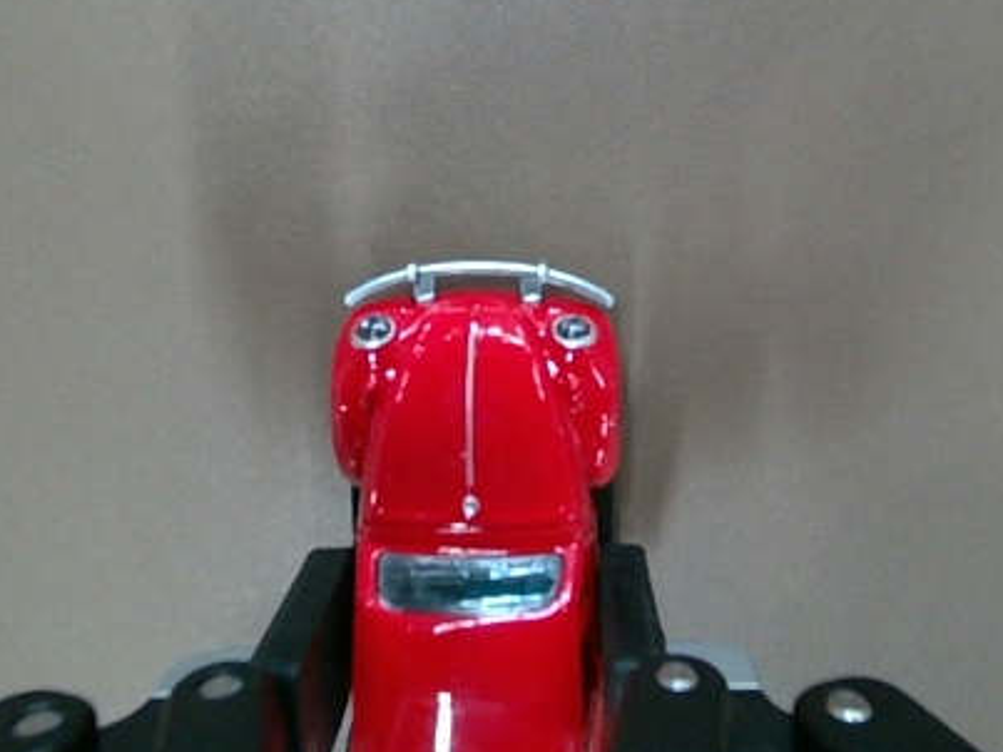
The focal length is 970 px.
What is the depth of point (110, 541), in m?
0.17
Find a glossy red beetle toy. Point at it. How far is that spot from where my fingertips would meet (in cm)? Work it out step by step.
Where the fingertips would meet: pixel (477, 599), depth ~ 16.4 cm
Glossy red beetle toy: pixel (476, 392), depth ~ 13.7 cm
Forward = object depth - fingertip depth = 13.7 - 16.4 = -2.7 cm
Right of the fingertips ~ 0.2 cm
Down from the fingertips ~ -4.0 cm
Straight-line distance = sqrt(forward**2 + right**2 + down**2) = sqrt((-2.7)**2 + 0.2**2 + (-4.0)**2) = 4.8 cm
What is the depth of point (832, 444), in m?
0.16
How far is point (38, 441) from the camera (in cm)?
16.4
